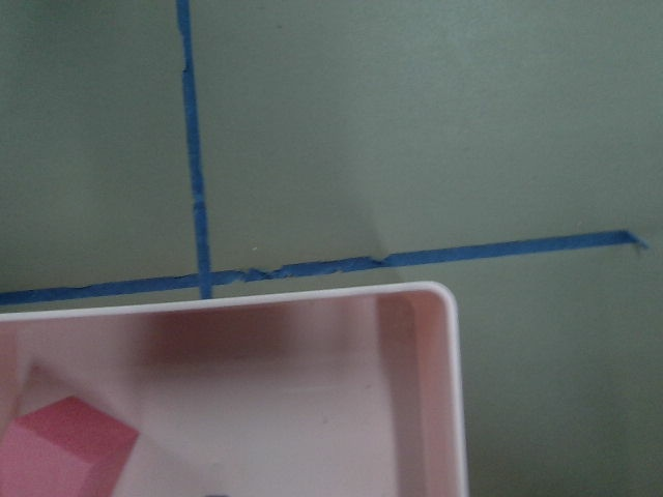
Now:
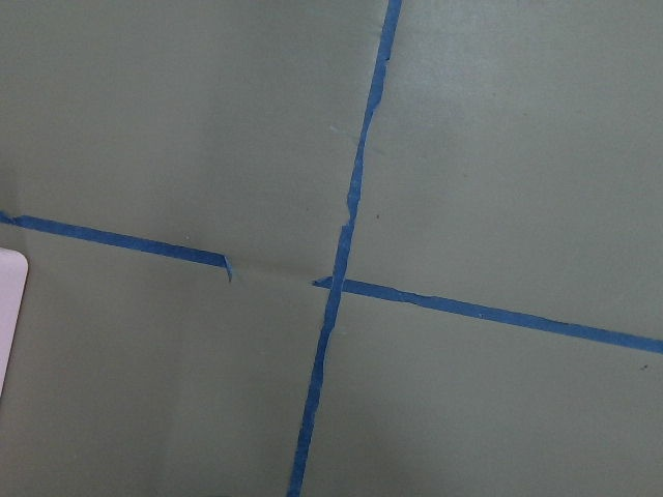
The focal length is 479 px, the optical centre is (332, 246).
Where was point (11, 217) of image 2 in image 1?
[380, 260]
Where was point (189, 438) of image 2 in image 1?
[653, 439]
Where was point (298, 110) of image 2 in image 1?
[650, 57]
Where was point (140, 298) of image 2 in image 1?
[548, 303]
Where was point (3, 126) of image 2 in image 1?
[341, 170]
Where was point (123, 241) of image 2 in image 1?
[509, 249]
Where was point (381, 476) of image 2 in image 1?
out of view
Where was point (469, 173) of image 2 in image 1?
out of view
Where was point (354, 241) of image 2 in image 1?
out of view
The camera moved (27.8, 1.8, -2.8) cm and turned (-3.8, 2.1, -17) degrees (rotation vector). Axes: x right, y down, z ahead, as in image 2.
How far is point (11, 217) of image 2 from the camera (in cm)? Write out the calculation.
Match in image 1: (380, 260)
Lens distortion: small
Corrected for the turn = (380, 260) rotated by (3.8, -2.1, 17) degrees = (361, 239)
Shift in x = 361 - 11 = 350 px
Pixels from centre = 361 - 332 = 29 px
Depth = (focal length * move right - pixels from centre * move ahead) / shift = (479 * 27.8 - 29 * (-2.8)) / 350 = (13316.2 - (-81.2)) / 350 = 13397.4 / 350 = 38.3 cm
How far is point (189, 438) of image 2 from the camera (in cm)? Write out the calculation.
Match in image 1: (653, 439)
Lens distortion: small
Corrected for the turn = (653, 439) rotated by (3.8, -2.1, 17) degrees = (558, 478)
Shift in x = 558 - 189 = 369 px
Pixels from centre = 558 - 332 = 226 px
Depth = (focal length * move right - pixels from centre * move ahead) / shift = (479 * 27.8 - 226 * (-2.8)) / 369 = (13316.2 - (-632.8)) / 369 = 13949 / 369 = 37.8 cm
